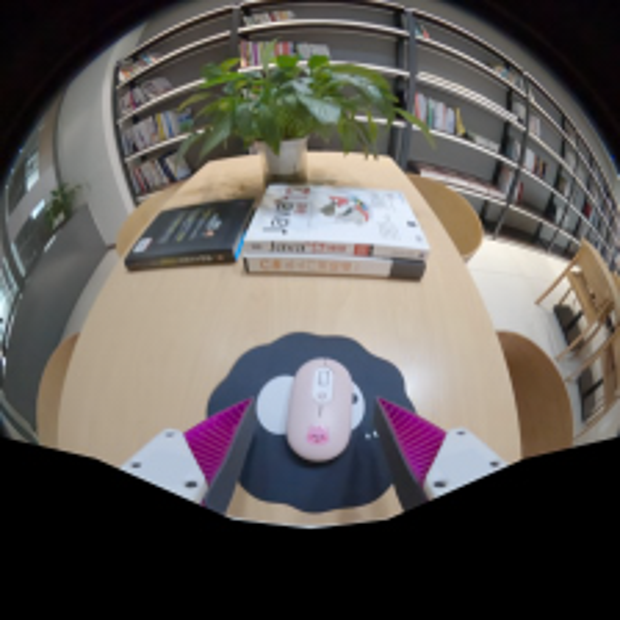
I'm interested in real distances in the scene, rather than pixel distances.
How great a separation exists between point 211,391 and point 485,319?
15.21 inches

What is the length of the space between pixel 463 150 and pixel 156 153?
107.63 inches

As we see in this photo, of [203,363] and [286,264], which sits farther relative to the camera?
[286,264]

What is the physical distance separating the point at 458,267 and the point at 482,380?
0.695 ft

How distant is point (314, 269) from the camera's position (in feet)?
1.13

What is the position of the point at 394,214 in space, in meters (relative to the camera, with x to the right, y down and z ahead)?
(0.139, -0.158, 0.365)

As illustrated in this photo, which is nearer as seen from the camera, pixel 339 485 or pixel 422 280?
pixel 339 485

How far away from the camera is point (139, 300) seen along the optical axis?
1.074ft

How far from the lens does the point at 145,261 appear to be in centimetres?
35.8

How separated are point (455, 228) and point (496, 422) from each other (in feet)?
1.89

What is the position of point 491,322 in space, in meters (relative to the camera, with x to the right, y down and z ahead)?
(0.275, 0.020, 0.292)

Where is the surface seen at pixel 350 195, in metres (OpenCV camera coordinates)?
(0.073, -0.209, 0.406)

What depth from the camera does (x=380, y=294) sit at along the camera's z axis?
326mm

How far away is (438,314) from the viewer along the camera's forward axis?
0.30 m

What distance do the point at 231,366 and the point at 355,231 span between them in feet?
0.81

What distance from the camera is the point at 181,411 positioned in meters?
0.23

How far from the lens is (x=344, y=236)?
32.3 centimetres

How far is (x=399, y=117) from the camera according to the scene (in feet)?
3.97

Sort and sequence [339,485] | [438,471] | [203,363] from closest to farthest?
[438,471] → [339,485] → [203,363]

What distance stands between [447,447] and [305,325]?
22.8 centimetres

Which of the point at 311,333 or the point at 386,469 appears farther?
the point at 311,333

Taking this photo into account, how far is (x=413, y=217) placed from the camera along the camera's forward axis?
0.36 m

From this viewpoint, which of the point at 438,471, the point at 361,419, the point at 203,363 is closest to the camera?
the point at 438,471
